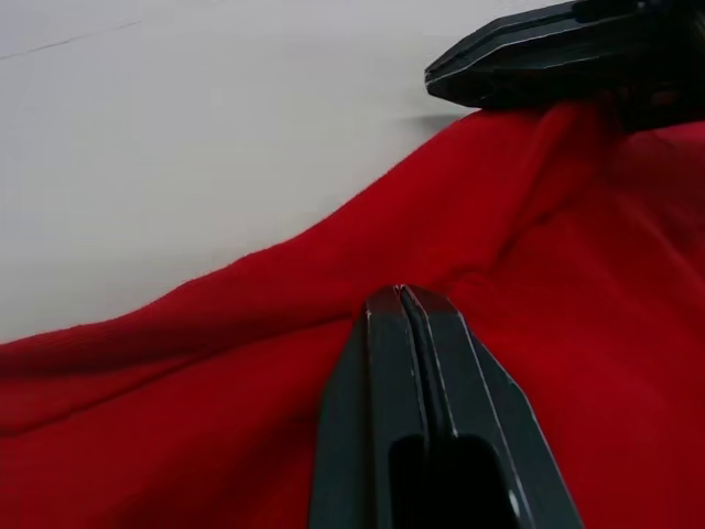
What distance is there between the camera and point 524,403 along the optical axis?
2.44 inches

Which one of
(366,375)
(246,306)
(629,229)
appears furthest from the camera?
(629,229)

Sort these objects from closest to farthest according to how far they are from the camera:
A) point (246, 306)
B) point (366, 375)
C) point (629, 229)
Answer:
point (366, 375) → point (246, 306) → point (629, 229)

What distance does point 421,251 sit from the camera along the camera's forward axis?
11.0 centimetres

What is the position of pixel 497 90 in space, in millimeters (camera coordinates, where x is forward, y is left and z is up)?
(156, -52, 62)

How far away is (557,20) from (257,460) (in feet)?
0.523

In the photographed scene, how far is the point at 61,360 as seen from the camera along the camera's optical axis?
0.084 m

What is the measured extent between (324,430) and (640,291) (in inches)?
3.97

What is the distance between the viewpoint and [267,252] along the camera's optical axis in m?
0.102

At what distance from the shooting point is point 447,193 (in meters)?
0.122

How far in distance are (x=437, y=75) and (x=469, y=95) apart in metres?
0.015

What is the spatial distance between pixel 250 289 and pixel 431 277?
1.69 inches

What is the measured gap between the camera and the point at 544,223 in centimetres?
12.6

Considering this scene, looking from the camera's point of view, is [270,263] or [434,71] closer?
[270,263]

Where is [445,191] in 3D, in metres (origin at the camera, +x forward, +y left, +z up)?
(0.122, -0.026, 0.020)

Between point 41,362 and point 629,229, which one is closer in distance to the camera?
point 41,362

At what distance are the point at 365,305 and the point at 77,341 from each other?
5.7 centimetres

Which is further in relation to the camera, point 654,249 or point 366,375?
point 654,249

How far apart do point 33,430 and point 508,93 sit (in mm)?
167

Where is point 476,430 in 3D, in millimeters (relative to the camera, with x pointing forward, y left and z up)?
(56, -16, -22)

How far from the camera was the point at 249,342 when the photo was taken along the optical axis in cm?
9.2

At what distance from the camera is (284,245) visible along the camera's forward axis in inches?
4.16

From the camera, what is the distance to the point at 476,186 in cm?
12.4
